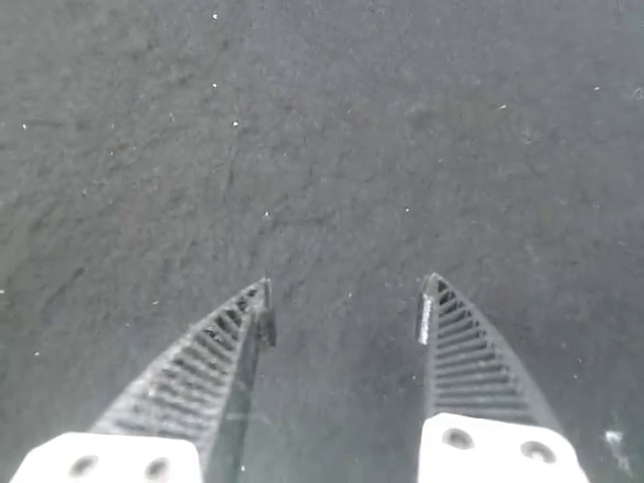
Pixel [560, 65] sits 216 mm from the camera.
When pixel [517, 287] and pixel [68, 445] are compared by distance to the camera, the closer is pixel [68, 445].
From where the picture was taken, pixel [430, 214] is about 188 mm away.
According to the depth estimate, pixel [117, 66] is 209 mm from the camera.
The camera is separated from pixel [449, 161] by 197 mm.
